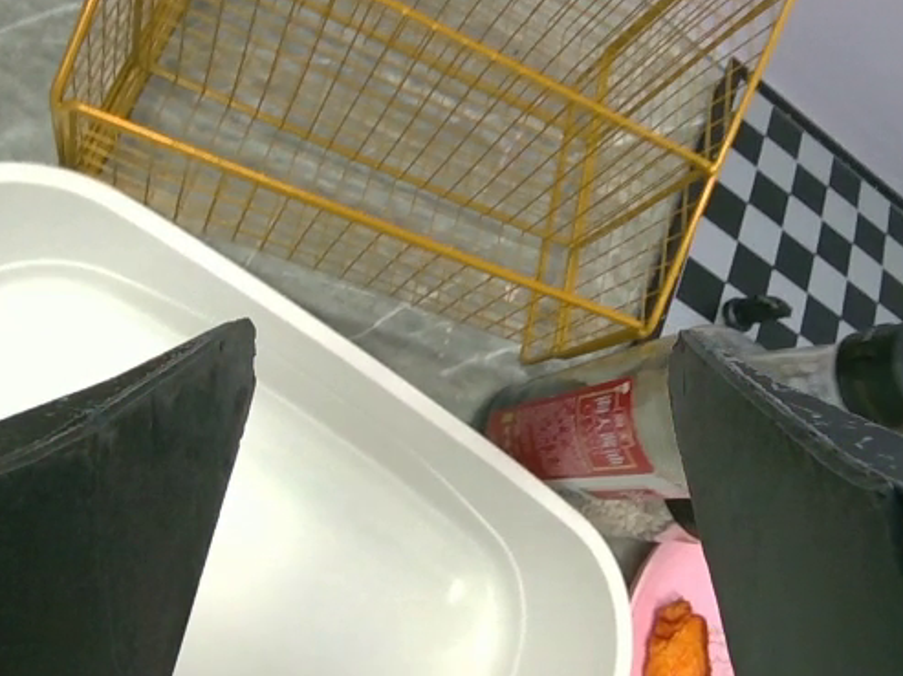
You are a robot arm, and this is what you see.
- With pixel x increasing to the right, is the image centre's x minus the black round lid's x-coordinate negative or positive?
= negative
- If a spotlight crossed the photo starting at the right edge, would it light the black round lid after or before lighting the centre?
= before
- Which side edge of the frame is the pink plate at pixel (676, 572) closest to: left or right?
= right
